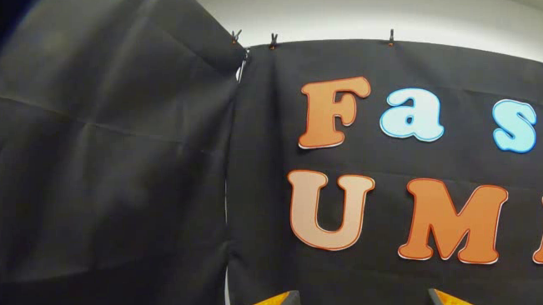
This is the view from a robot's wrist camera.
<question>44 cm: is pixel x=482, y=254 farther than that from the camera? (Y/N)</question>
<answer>Y</answer>
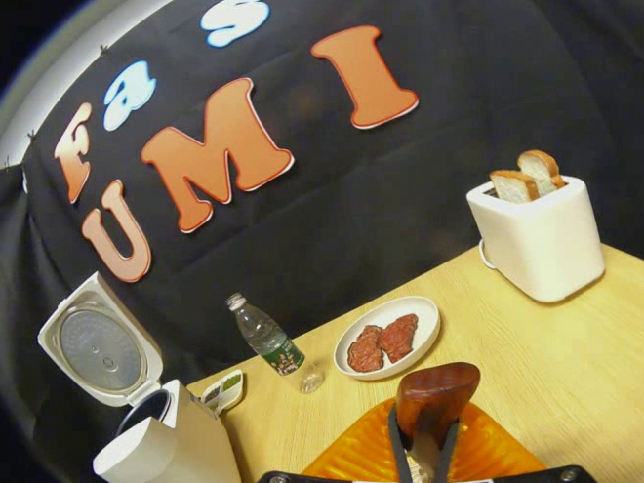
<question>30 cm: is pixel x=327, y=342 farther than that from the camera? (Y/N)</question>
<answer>Y</answer>
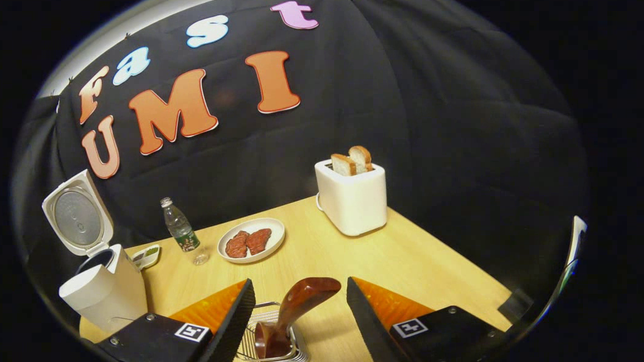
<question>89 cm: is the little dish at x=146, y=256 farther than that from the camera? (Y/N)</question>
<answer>N</answer>
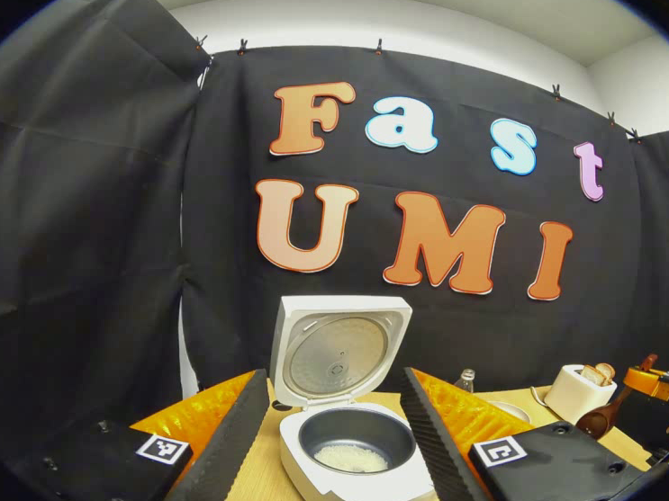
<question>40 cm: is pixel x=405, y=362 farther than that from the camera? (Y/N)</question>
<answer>Y</answer>
